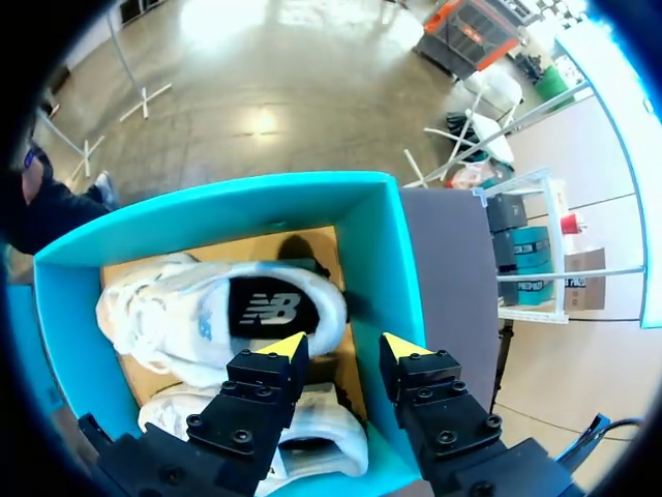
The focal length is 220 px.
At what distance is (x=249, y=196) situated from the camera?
0.116m

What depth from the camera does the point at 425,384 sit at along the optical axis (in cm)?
7.2

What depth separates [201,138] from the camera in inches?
35.61

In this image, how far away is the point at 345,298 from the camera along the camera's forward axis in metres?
0.259

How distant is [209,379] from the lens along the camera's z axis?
0.397 ft

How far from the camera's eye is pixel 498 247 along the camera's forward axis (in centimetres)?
112.0

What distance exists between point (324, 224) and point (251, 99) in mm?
1335

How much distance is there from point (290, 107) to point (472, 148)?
1064 millimetres

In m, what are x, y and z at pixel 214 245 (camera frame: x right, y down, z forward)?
(-0.150, -0.010, 0.217)

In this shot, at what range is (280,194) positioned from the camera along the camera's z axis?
12.4 centimetres

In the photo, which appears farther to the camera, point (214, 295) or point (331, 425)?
point (331, 425)

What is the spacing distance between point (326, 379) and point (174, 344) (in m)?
0.186

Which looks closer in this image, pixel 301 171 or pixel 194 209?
pixel 194 209

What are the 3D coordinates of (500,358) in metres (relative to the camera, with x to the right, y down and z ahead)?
(1.367, 0.921, 1.408)

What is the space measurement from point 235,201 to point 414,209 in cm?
26.3

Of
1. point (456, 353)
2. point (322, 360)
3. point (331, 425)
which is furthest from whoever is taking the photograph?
point (456, 353)

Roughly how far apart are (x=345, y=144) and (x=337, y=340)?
1258 millimetres

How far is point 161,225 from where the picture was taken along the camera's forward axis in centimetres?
11.4

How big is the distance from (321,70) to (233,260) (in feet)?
5.530

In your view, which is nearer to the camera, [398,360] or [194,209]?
[398,360]

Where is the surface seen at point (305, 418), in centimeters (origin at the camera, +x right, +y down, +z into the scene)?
(-3.9, 16.1, 16.7)

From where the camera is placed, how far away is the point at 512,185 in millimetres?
954

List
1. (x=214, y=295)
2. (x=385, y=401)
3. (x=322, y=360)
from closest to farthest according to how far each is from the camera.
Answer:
(x=214, y=295) → (x=385, y=401) → (x=322, y=360)
